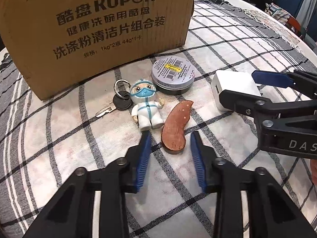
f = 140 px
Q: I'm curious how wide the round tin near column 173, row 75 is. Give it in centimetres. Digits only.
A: 5
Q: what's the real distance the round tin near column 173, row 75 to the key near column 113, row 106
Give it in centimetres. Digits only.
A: 7
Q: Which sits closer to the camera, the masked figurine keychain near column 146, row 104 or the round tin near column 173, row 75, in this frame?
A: masked figurine keychain
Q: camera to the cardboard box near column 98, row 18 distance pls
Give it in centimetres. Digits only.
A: 11
